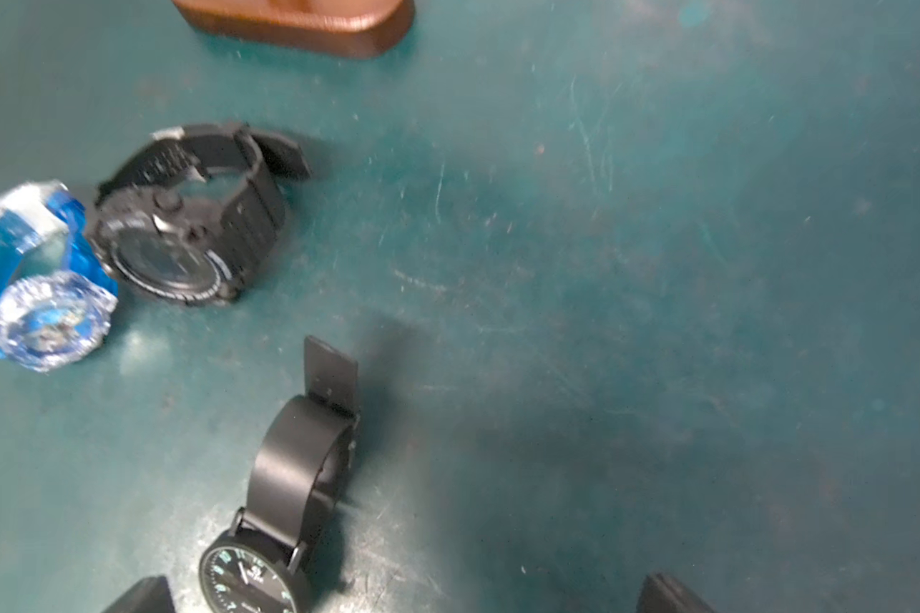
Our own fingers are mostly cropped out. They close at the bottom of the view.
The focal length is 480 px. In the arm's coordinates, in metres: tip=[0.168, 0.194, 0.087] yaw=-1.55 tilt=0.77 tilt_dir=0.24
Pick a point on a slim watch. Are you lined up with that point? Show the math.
Slim watch: pixel (285, 508)
Spot straight below the gripper: (448, 551)
Error right in the image ≈ -0.046 m
Error up in the image ≈ 0.014 m
Image right, in the arm's axes = (cos(yaw), sin(yaw)) = (cos(-1.55), sin(-1.55)) = (0.021, -1.000)
Image up, in the arm's axes = (-sin(yaw), cos(yaw)) = (1.000, 0.021)
Move = error right · image right + error up · image up = -0.046 · (0.021, -1.000) + 0.014 · (1.000, 0.021) = (0.013, 0.046) m
Target = tip + move = (0.168, 0.194) + (0.013, 0.046) = (0.181, 0.240) m
Distance to move = √(0.013² + 0.046²) = 0.048 m
Lined up (within 0.02 m)? 0.048 ≥ 0.02, so no
